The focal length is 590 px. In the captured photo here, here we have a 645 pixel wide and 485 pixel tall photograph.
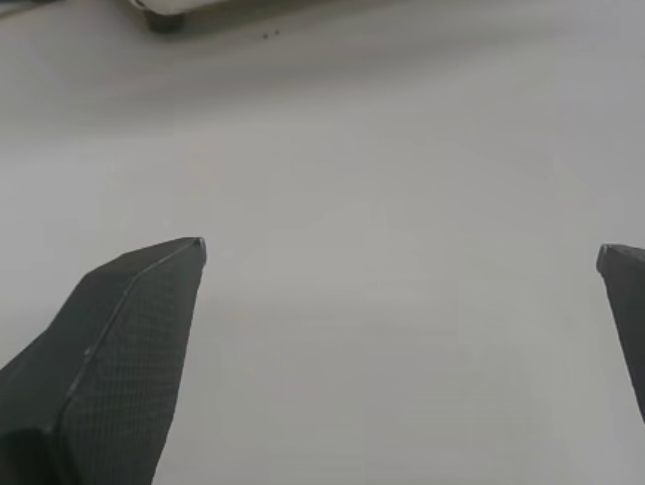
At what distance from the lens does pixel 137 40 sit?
260 mm

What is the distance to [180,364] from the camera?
0.089 metres

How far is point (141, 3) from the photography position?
0.244m

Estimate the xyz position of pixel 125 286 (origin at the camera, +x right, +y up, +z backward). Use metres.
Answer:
(-0.024, -0.005, -0.074)

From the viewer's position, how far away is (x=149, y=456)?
0.077m

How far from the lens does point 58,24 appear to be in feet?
0.897

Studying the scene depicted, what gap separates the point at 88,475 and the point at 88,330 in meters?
0.015

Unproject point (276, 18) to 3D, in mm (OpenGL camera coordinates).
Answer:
(-21, 105, -271)

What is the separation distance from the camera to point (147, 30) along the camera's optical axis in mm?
266

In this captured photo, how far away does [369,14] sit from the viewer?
0.274 m

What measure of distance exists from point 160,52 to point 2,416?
220mm

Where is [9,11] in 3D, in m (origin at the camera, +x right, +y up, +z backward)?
(-0.149, 0.111, -0.285)

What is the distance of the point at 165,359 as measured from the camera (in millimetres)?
83

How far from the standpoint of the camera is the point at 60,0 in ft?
0.956
